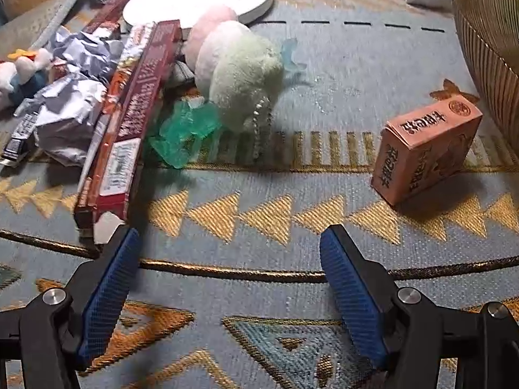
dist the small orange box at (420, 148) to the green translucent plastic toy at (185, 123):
12.0 cm
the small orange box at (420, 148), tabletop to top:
4.2 cm
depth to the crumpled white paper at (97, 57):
20.7 cm
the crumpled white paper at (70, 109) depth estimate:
17.3 cm
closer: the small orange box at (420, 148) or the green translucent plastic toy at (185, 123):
the small orange box
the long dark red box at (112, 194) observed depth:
13.5 cm
